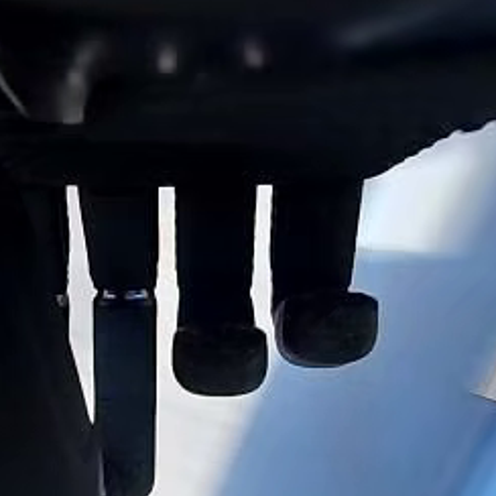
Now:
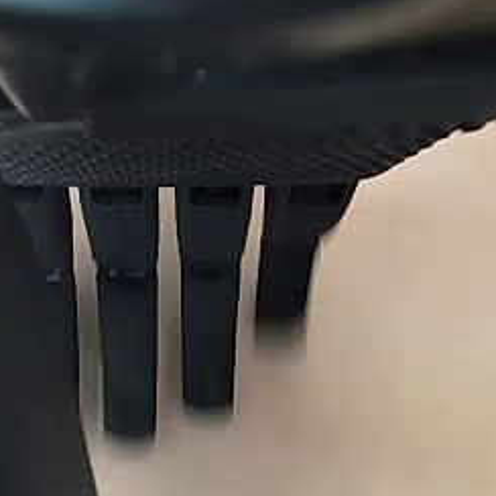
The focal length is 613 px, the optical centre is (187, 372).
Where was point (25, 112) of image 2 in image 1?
on the gripper
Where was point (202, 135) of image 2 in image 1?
on the gripper
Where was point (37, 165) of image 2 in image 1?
on the gripper
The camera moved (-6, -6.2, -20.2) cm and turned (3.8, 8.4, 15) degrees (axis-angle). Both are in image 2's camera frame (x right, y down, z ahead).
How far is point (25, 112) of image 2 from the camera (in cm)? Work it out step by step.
Same point in image 1: it moves with the camera, so can't triangulate
Depth: about 5.9 cm
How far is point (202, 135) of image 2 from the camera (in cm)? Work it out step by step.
Same point in image 1: it moves with the camera, so can't triangulate
Depth: about 6.3 cm
